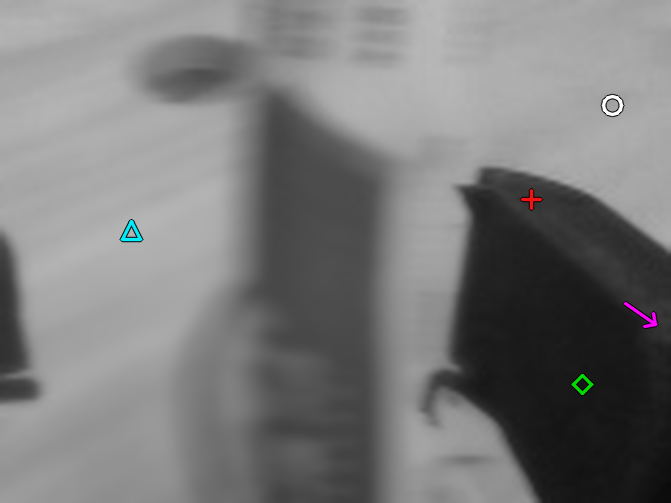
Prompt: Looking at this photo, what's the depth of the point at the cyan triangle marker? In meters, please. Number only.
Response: 0.302

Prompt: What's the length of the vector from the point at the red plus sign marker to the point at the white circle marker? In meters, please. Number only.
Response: 0.292

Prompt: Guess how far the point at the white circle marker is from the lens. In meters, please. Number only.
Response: 0.374

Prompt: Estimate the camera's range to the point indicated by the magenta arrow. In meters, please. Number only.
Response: 0.078

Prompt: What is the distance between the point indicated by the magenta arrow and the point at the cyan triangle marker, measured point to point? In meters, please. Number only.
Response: 0.242

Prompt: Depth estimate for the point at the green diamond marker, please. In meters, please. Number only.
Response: 0.086

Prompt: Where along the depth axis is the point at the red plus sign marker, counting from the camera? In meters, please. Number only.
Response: 0.098

